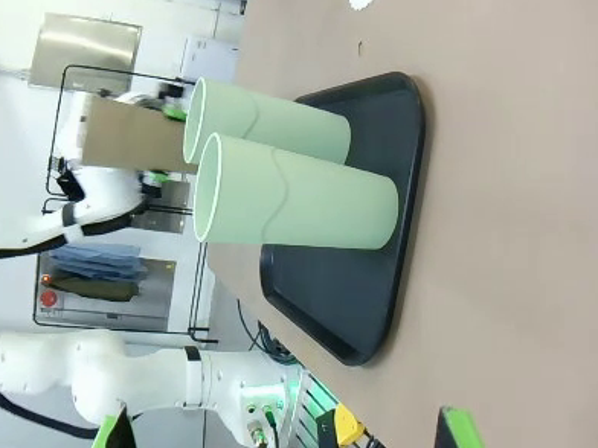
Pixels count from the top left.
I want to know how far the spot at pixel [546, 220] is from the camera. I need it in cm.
30.6 cm
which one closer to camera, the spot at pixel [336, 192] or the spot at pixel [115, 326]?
The spot at pixel [336, 192]
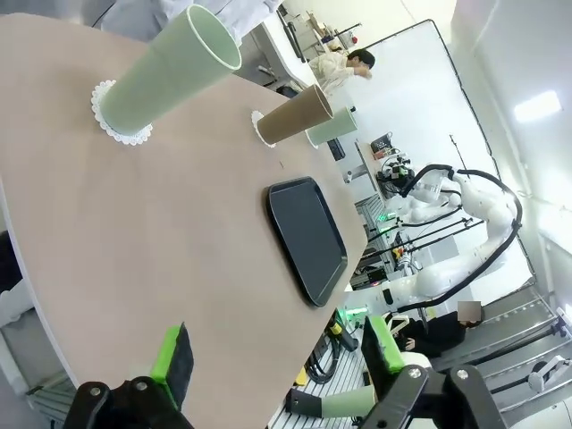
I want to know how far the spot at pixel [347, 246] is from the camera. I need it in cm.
97.0 cm
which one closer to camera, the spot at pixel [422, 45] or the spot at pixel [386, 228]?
The spot at pixel [386, 228]
